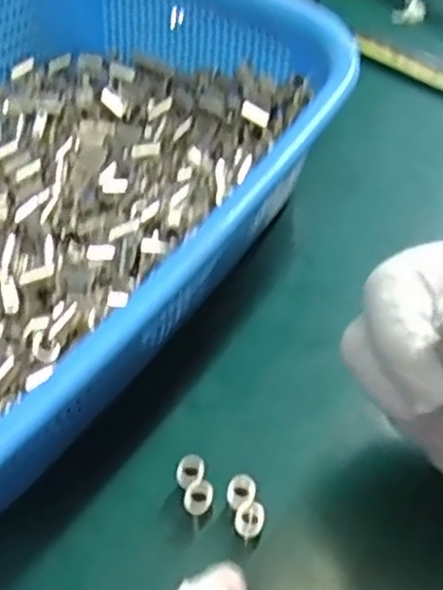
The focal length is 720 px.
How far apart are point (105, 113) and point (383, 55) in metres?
0.167

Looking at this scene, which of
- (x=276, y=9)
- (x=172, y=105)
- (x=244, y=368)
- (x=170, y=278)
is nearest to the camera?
(x=170, y=278)

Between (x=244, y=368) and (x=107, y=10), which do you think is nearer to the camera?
(x=244, y=368)

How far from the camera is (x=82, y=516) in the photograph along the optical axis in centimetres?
25.9

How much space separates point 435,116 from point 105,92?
181 mm

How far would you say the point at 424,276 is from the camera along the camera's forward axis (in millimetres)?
204

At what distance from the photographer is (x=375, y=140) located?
391 millimetres

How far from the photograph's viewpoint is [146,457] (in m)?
0.275

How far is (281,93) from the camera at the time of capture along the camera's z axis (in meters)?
0.342

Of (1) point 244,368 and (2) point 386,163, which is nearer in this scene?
(1) point 244,368

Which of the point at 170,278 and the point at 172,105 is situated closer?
the point at 170,278

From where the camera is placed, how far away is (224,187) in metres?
0.315

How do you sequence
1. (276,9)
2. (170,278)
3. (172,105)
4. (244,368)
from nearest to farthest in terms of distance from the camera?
(170,278) → (244,368) → (276,9) → (172,105)

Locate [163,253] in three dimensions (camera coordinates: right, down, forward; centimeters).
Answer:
(-2.3, -1.6, 28.4)

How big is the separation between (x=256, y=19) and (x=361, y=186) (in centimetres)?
9.7

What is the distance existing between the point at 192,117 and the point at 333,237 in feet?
0.315

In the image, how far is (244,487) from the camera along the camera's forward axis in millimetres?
252

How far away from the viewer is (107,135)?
0.371 m

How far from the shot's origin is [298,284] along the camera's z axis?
0.318 meters

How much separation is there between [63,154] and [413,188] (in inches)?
6.94

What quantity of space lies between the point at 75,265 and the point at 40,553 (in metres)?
0.111

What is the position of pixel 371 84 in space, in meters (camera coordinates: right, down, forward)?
(0.087, -0.122, 0.416)

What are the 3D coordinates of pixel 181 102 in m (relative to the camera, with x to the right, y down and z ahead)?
(-0.021, -0.100, 0.371)
